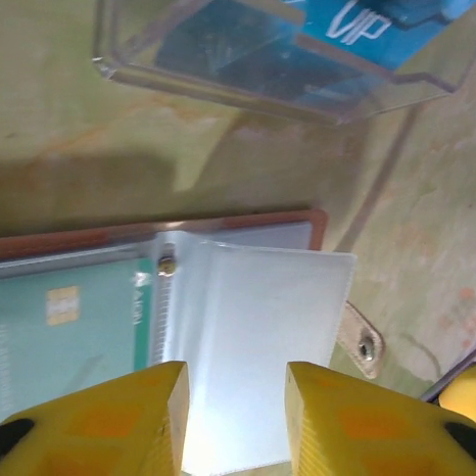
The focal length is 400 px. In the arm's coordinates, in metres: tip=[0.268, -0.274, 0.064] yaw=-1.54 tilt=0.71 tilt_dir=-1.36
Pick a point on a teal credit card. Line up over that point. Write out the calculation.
Teal credit card: at (29, 334)
Where the gripper would land: (153, 288)
Error right in the image ≈ -0.036 m
Error up in the image ≈ -0.001 m
Image right, in the arm's axes = (cos(yaw), sin(yaw)) = (cos(-1.54), sin(-1.54)) = (0.031, -1.000)
Image up, in the arm's axes = (-sin(yaw), cos(yaw)) = (1.000, 0.031)
Move = error right * image right + error up * image up = -0.036 * (0.031, -1.000) + (-0.001) * (1.000, 0.031) = (-0.002, 0.036) m
Target = tip + move = (0.268, -0.274) + (-0.002, 0.036) = (0.266, -0.238) m
Distance to move = sqrt((-0.002)^2 + 0.036^2) = 0.036 m
Lined up to begin with (within 0.02 m)? 0.036 >= 0.02, so no
